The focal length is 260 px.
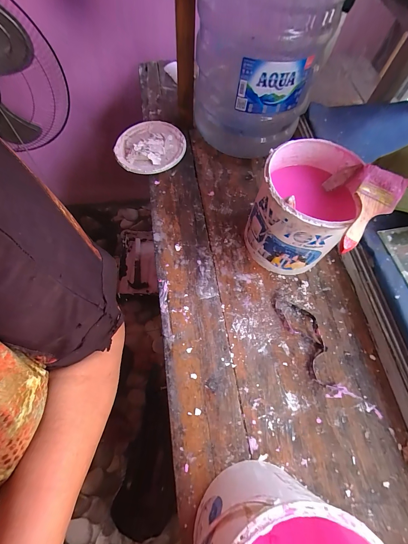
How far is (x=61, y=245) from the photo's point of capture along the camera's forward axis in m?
0.20

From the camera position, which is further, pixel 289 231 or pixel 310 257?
pixel 310 257

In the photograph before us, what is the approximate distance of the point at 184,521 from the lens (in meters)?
0.36

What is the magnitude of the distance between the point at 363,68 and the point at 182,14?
539 mm

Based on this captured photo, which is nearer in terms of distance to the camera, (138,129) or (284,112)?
(284,112)

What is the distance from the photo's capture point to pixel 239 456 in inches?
15.49

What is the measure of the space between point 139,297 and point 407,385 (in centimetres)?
94.6

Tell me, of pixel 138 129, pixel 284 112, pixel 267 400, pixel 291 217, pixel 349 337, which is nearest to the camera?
pixel 291 217

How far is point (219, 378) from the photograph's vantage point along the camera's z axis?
43.8 centimetres

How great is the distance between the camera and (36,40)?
62.7cm

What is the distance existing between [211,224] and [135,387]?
29.88 inches

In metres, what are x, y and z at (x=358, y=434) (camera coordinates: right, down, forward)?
(0.250, 0.263, 0.415)

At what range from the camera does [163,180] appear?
1.983 feet

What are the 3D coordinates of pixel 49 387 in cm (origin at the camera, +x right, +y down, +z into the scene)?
(-14.5, 10.7, 24.0)

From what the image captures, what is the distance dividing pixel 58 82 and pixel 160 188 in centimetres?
46.0

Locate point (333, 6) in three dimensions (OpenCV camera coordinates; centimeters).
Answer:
(20.9, -42.9, 41.6)

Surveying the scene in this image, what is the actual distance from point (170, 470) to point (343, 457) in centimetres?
64.4

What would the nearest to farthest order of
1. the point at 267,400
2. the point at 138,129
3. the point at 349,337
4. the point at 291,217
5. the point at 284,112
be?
the point at 291,217 → the point at 267,400 → the point at 349,337 → the point at 284,112 → the point at 138,129

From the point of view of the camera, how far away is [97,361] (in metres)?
0.26

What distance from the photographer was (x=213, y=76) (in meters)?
0.51

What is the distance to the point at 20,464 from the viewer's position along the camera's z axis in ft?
0.68

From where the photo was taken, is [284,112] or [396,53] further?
[396,53]

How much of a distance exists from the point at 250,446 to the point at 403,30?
978mm
